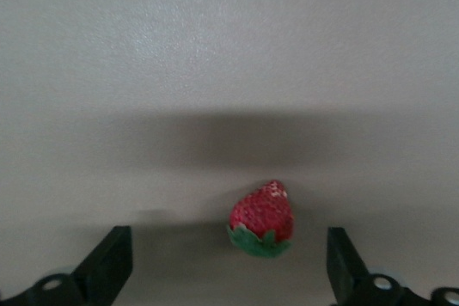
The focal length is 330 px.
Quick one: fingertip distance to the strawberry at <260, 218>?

It's 0.02 m.

